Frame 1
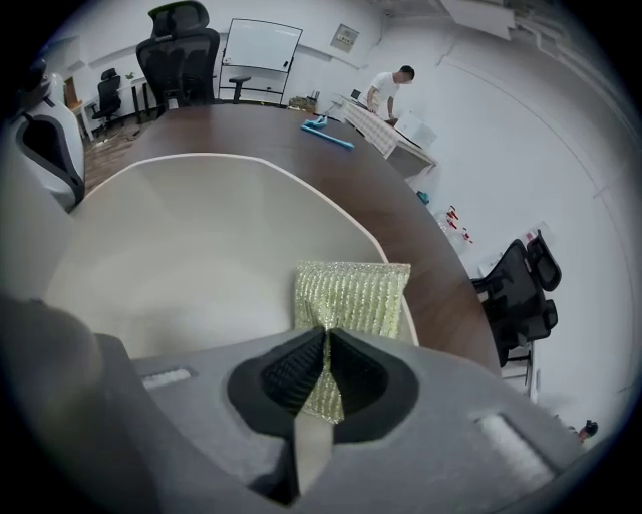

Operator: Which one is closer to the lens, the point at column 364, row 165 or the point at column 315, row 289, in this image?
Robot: The point at column 315, row 289.
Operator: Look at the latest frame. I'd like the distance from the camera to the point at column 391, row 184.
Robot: Around 41.6 cm.
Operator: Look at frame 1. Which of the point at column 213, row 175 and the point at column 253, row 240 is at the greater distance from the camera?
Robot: The point at column 253, row 240.
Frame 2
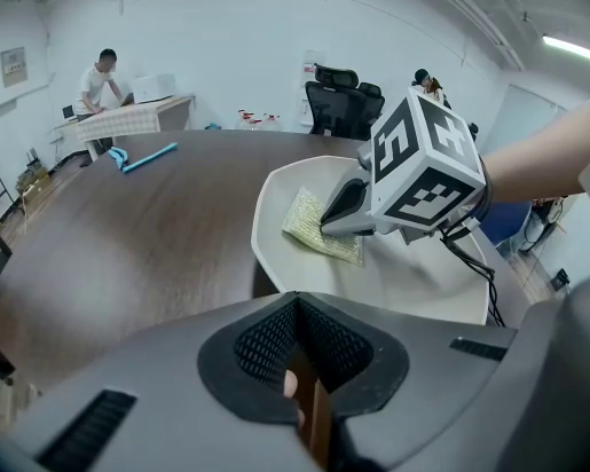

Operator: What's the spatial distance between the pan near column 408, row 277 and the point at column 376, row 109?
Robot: Around 274.6 cm.
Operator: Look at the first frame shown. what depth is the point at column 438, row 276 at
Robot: Around 28.7 cm.
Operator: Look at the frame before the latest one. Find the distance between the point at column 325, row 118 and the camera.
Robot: Around 52.7 cm.
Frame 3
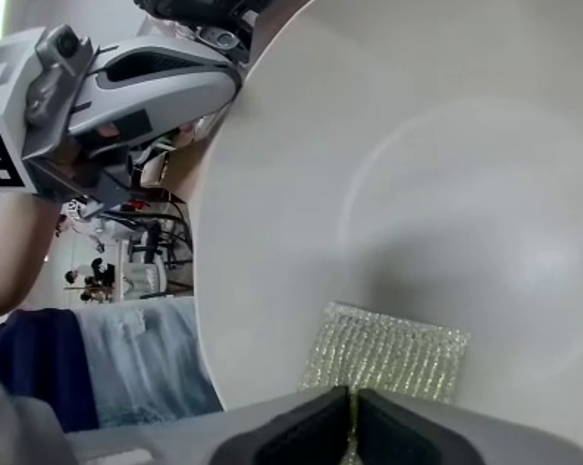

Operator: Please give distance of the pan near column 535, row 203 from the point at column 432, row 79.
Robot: Around 10.8 cm.
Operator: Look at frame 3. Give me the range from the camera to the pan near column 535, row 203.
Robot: Around 8.0 cm.
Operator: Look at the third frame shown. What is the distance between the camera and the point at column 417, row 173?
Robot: Around 13.5 cm.
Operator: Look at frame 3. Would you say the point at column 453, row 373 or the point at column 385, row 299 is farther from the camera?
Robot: The point at column 385, row 299.
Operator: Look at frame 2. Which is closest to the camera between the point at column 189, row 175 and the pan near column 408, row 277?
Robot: The pan near column 408, row 277.
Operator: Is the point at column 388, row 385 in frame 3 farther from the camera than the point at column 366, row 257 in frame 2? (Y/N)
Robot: N.
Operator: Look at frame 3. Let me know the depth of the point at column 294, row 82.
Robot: Around 14.8 cm.
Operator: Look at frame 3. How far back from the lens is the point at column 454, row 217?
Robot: Around 11.5 cm.
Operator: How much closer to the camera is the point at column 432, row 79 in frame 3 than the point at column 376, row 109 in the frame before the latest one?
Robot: 184.4 cm.
